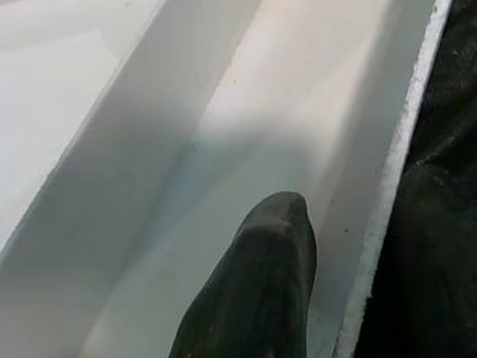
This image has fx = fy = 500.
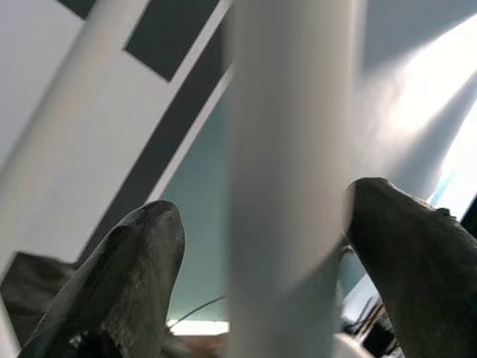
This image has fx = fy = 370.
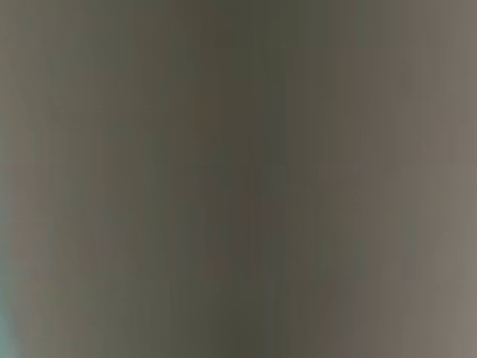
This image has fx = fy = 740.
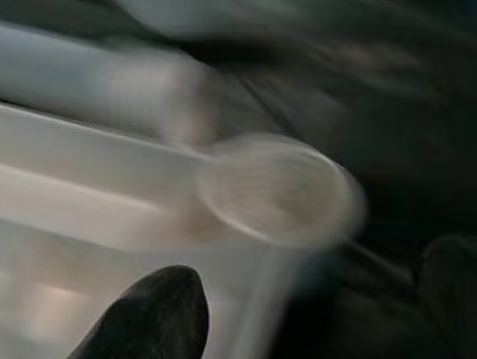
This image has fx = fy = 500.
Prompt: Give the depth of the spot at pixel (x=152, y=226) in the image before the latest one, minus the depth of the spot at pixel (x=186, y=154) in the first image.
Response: -4.1 inches

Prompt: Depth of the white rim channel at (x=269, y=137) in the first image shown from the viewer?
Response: 5.5 inches

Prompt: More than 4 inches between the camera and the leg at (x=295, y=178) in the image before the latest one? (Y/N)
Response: N

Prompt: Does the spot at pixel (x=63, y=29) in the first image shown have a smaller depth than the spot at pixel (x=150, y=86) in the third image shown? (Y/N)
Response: N

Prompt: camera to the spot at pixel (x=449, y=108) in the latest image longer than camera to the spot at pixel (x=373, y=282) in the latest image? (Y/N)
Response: Y

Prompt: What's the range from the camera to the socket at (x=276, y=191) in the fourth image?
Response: 8.2 inches

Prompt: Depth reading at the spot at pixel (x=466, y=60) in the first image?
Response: 5.1 inches

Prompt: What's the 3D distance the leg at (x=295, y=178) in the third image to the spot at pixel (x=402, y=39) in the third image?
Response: 0.4 inches

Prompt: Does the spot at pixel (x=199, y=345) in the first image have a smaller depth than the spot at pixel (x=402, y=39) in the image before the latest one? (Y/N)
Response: N

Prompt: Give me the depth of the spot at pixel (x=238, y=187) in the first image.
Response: 5.4 inches

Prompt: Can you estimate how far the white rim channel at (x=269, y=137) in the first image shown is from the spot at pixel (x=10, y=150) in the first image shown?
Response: 3.6 inches

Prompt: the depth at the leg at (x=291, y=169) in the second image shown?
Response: 3.3 inches

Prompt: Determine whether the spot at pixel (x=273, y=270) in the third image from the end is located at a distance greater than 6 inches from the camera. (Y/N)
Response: N

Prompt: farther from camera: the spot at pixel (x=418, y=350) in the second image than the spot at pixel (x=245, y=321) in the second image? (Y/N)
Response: N

